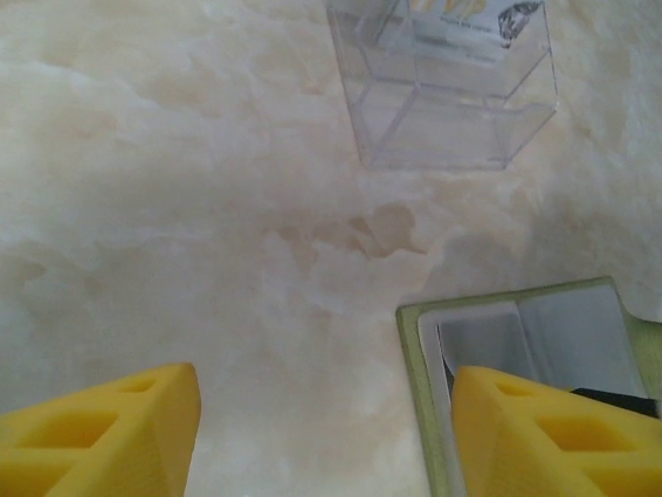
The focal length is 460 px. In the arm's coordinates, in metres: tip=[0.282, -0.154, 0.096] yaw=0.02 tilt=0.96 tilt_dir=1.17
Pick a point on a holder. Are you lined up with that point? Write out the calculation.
Holder: pixel (412, 380)
Where the gripper would land if lowered straight down: (205, 395)
Gap right in the picture: about 0.091 m
Gap up in the picture: about 0.008 m
Picture right, in the arm's axes = (cos(yaw), sin(yaw)) = (cos(0.02), sin(0.02)) = (1.000, 0.020)
Picture up, in the arm's axes = (-sin(yaw), cos(yaw)) = (-0.020, 1.000)
Move = gap right * picture right + gap up * picture up = 0.091 * (1.000, 0.020) + 0.008 * (-0.020, 1.000) = (0.091, 0.010) m
New position = tip + move = (0.282, -0.154) + (0.091, 0.010) = (0.373, -0.144) m
Distance to move = sqrt(0.091^2 + 0.010^2) = 0.092 m
Lined up (within 0.02 m)? 0.092 >= 0.02, so no
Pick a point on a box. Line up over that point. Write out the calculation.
Box: pixel (452, 101)
Where the gripper would land if lowered straight down: (205, 395)
Gap right in the picture: about 0.128 m
Gap up in the picture: about 0.166 m
Picture right, in the arm's axes = (cos(yaw), sin(yaw)) = (cos(0.02), sin(0.02)) = (1.000, 0.020)
Picture up, in the arm's axes = (-sin(yaw), cos(yaw)) = (-0.020, 1.000)
Move = gap right * picture right + gap up * picture up = 0.128 * (1.000, 0.020) + 0.166 * (-0.020, 1.000) = (0.125, 0.169) m
New position = tip + move = (0.282, -0.154) + (0.125, 0.169) = (0.407, 0.015) m
Distance to move = sqrt(0.125^2 + 0.169^2) = 0.210 m
Lined up before moving (within 0.02 m)? 0.210 >= 0.02, so no
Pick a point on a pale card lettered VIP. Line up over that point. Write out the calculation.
Pale card lettered VIP: pixel (470, 5)
Where the gripper would land if lowered straight down: (205, 395)
Gap right in the picture: about 0.099 m
Gap up in the picture: about 0.185 m
Picture right, in the arm's axes = (cos(yaw), sin(yaw)) = (cos(0.02), sin(0.02)) = (1.000, 0.020)
Picture up, in the arm's axes = (-sin(yaw), cos(yaw)) = (-0.020, 1.000)
Move = gap right * picture right + gap up * picture up = 0.099 * (1.000, 0.020) + 0.185 * (-0.020, 1.000) = (0.095, 0.187) m
New position = tip + move = (0.282, -0.154) + (0.095, 0.187) = (0.377, 0.033) m
Distance to move = sqrt(0.095^2 + 0.187^2) = 0.210 m
Lined up before moving (within 0.02 m)? 0.210 >= 0.02, so no
